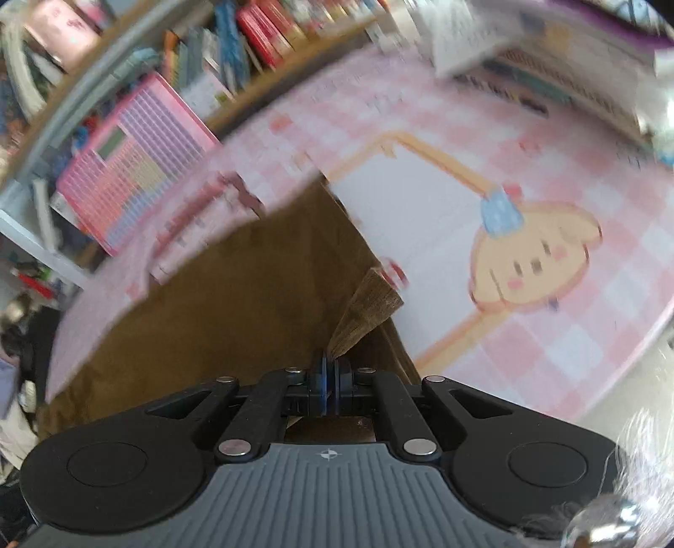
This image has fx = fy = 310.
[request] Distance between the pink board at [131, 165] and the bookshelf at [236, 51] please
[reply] 298 millimetres.
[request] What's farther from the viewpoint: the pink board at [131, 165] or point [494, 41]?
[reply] The pink board at [131, 165].
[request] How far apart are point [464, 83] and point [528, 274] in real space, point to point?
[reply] 255 millimetres.
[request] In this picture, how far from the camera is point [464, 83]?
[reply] 285 millimetres.
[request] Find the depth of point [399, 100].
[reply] 322 millimetres.
